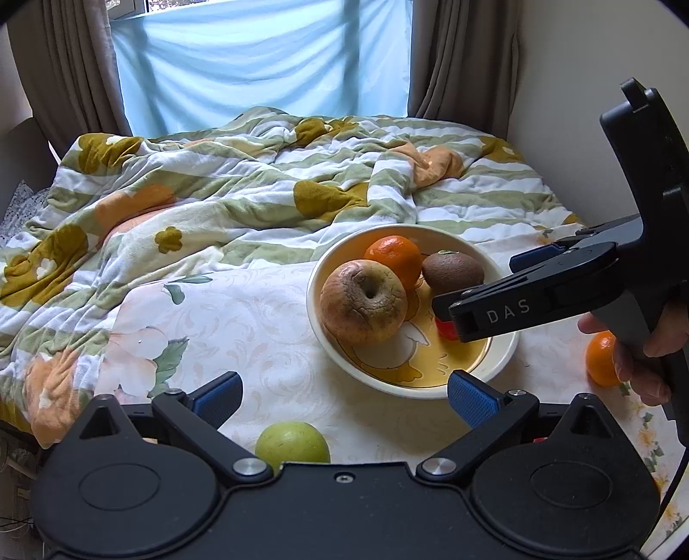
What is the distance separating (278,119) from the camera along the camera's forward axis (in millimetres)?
983

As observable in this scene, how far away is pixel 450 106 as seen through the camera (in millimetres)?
1121

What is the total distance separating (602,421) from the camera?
0.219 feet

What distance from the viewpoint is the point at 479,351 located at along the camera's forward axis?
26.8 cm

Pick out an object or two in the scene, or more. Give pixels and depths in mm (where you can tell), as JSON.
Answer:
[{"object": "green apple", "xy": [293, 444], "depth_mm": 184}, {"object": "tomato", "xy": [446, 328]}, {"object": "rumpled striped blanket", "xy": [241, 194], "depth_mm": 697}, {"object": "floral cloth", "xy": [241, 319], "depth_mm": 300}, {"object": "bowl", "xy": [504, 349], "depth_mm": 242}]

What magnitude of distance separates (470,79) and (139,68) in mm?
1420

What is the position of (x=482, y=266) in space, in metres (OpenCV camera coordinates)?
(0.140, -0.036, 0.305)

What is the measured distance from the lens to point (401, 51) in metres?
1.07

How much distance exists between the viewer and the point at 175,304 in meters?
0.31

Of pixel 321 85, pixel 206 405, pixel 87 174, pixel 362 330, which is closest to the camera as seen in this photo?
pixel 206 405

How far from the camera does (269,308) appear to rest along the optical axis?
1.010 ft

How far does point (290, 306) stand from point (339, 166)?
634mm

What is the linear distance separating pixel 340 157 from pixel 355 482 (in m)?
0.91

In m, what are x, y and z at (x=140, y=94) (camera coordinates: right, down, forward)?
(-0.909, -0.921, 0.986)

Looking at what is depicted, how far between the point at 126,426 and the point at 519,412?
0.365ft

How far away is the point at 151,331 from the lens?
28.8 cm

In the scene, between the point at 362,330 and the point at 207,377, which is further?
the point at 207,377

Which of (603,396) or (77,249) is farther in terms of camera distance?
(77,249)
